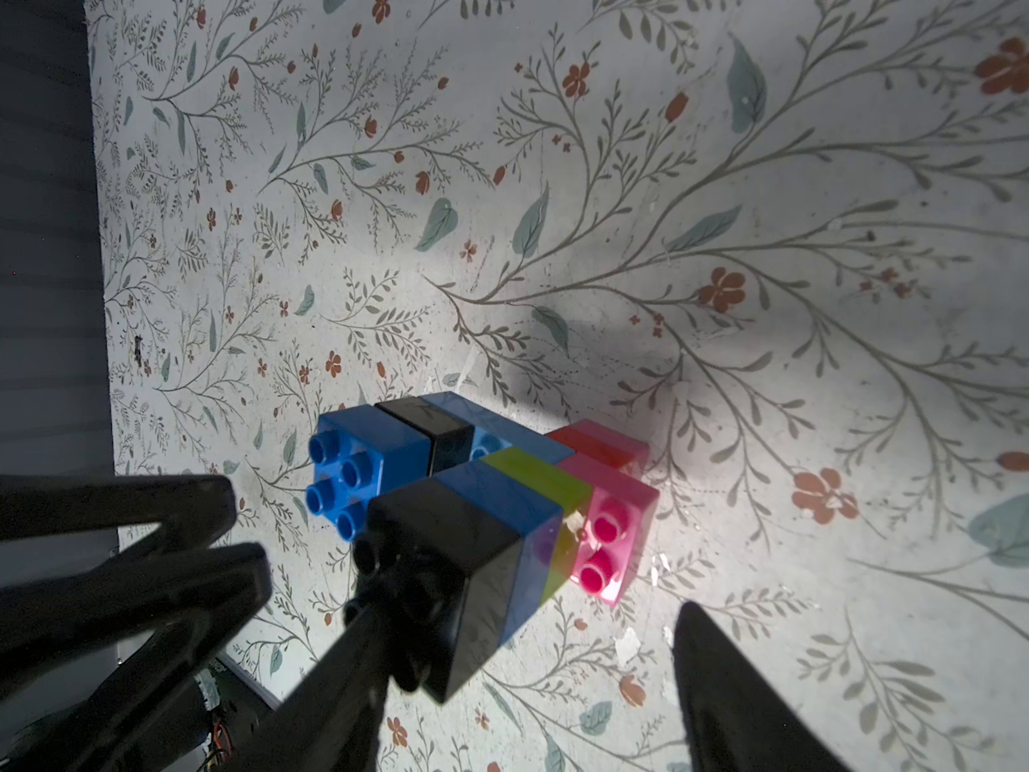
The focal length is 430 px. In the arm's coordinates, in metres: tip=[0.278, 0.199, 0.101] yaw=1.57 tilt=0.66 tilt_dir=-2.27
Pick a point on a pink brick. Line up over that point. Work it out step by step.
Pink brick: at (624, 500)
Where the gripper would land: (610, 553)
Offset right in the picture: about 0.003 m
Offset up in the picture: about 0.015 m
Picture right, in the arm's axes = (cos(yaw), sin(yaw)) = (cos(1.57), sin(1.57)) = (0.001, 1.000)
Picture up, in the arm's axes = (-sin(yaw), cos(yaw)) = (-1.000, 0.001)
Move = offset right * picture right + offset up * picture up = 0.003 * (0.001, 1.000) + 0.015 * (-1.000, 0.001) = (-0.015, 0.003) m
New position = tip + move = (0.278, 0.199) + (-0.015, 0.003) = (0.263, 0.202) m
Length of the move = sqrt((-0.015)^2 + 0.003^2) = 0.015 m
Lined up before moving (within 0.02 m)? 0.015 < 0.02, so yes
